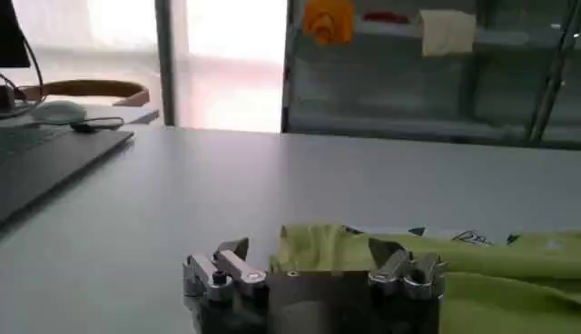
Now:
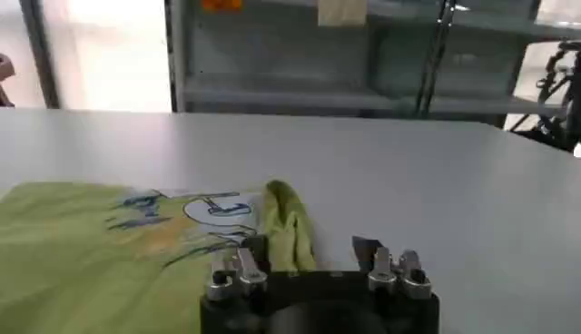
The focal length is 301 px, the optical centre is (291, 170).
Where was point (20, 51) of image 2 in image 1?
[153, 81]
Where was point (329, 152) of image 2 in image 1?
[477, 177]
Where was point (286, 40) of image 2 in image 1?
[382, 69]
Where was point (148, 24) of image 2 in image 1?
[255, 57]
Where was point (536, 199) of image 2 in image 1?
out of view
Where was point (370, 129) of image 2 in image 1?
[504, 157]
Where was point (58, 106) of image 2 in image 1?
[175, 126]
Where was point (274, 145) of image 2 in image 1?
[420, 167]
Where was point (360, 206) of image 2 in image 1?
[543, 227]
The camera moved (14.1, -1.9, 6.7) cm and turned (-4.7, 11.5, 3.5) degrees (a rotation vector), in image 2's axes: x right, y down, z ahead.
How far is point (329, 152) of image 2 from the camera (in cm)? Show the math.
Same point in image 1: (477, 177)
Lens distortion: small
With the camera's turn undone = (477, 177) rotated by (4.7, -11.5, -3.5) degrees = (402, 144)
Shift in x = 402 - 329 = 73 px
Pixels from centre = 402 - 291 = 111 px
Depth = (focal length * move right - pixels from centre * move ahead) / shift = (301 * 14.1 - 111 * 6.7) / 73 = (4244.1 - 743.7) / 73 = 3500.4 / 73 = 48.0 cm
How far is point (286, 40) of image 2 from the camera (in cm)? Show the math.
Same point in image 1: (382, 69)
Lens distortion: small
With the camera's turn undone = (382, 69) rotated by (4.7, -11.5, -3.5) degrees = (314, 41)
Shift in x = 314 - 286 = 28 px
Pixels from centre = 314 - 291 = 23 px
Depth = (focal length * move right - pixels from centre * move ahead) / shift = (301 * 14.1 - 23 * 6.7) / 28 = (4244.1 - 154.1) / 28 = 4090 / 28 = 146.1 cm
